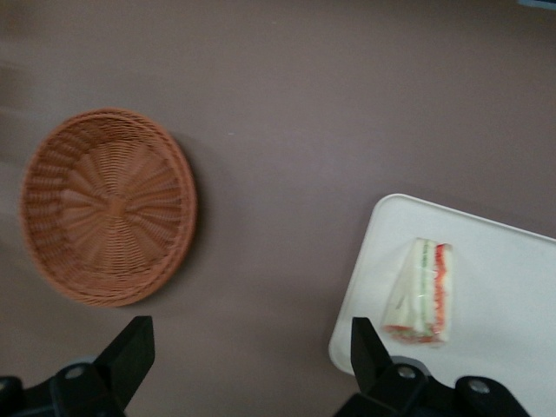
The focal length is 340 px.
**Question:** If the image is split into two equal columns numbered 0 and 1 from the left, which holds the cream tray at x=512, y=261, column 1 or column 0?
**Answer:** column 1

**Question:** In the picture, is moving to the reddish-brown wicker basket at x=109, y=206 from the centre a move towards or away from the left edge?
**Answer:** towards

